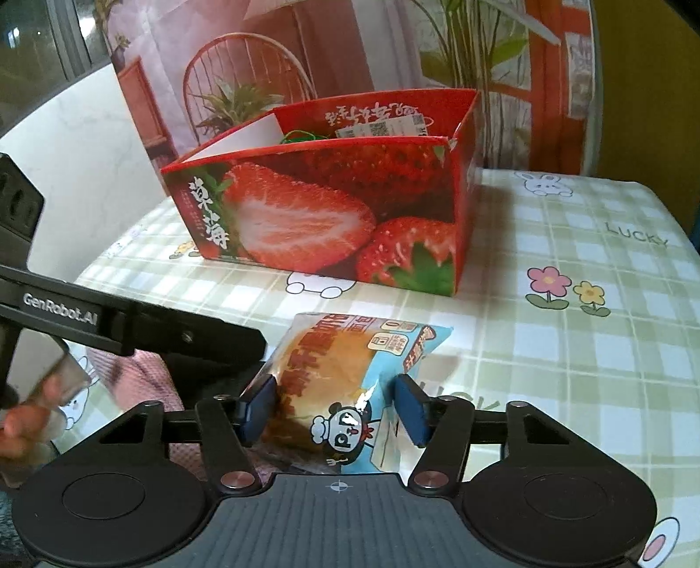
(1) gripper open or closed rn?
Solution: open, jaws apart around a packet
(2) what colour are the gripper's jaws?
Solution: mostly black
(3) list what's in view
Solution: A strawberry box, a packaged bread, a checked tablecloth, a pink cloth, black gripper parts and part of a hand are in view.
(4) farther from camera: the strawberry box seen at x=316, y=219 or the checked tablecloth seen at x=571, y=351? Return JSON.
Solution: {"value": "strawberry box"}
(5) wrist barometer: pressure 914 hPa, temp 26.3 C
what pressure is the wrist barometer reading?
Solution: The wrist barometer reads 914 hPa.
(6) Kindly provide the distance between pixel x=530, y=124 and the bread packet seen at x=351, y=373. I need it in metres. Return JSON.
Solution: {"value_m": 0.578}
